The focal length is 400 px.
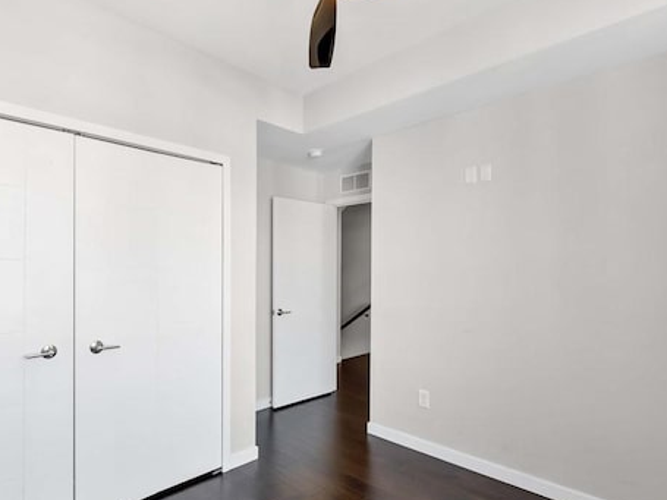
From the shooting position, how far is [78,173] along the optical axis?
1.93 m

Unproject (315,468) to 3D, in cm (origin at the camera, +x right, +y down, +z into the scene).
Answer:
(-13, 147, 264)

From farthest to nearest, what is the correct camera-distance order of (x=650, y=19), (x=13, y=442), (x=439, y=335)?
(x=439, y=335), (x=650, y=19), (x=13, y=442)

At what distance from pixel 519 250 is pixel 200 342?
208 cm

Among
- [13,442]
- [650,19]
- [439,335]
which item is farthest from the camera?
[439,335]

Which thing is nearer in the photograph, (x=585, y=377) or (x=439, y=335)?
(x=585, y=377)

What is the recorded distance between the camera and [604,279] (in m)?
2.35

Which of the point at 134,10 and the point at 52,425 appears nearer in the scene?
the point at 52,425

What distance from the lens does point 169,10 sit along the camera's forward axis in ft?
7.04

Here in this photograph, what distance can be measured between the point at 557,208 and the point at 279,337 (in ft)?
8.08

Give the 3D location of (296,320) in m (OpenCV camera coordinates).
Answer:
(-0.38, 0.71, 3.97)

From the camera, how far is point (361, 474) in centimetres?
261

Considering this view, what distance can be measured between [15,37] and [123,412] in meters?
1.93

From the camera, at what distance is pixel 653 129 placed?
2.25 meters

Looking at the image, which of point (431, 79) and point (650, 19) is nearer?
point (650, 19)

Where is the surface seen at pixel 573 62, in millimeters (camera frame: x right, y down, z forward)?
(1231, -968, 2309)

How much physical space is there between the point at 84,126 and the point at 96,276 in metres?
0.76

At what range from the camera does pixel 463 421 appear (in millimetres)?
2819

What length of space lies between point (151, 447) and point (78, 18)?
2.35 meters

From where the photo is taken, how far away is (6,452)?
1637 millimetres

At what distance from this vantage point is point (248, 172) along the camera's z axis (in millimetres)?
2816

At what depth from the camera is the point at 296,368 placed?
3.94m

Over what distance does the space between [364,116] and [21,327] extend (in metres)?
2.42
